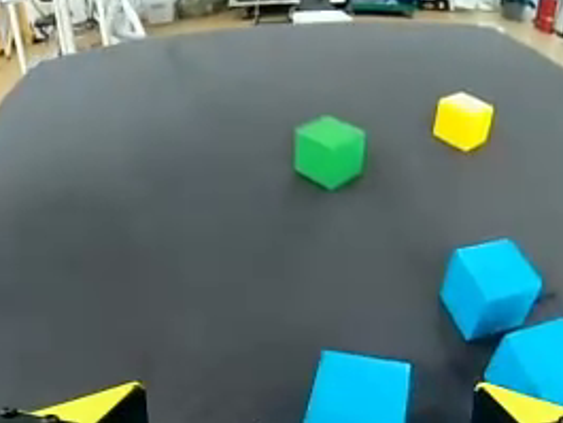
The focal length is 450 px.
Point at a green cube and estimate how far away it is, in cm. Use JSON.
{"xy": [328, 147], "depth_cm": 25.3}
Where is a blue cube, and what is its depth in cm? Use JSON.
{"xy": [357, 407], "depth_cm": 13.1}
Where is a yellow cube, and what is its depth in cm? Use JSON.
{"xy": [462, 115], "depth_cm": 30.1}
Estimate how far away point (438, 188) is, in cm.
27.3
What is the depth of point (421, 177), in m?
0.280
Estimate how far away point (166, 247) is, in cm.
22.3
